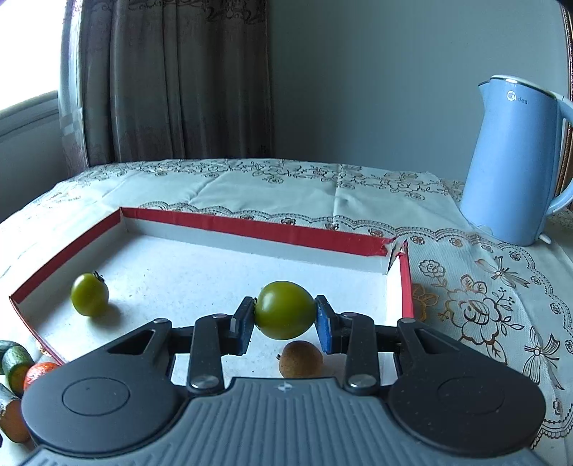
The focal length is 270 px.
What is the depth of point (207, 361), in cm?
6.5
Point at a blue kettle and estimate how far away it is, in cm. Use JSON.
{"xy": [508, 199], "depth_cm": 26.6}
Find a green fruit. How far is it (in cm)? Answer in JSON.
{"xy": [285, 309], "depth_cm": 12.3}
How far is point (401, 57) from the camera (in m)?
0.76
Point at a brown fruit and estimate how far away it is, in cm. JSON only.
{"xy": [301, 358], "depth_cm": 13.8}
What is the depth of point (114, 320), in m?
0.18
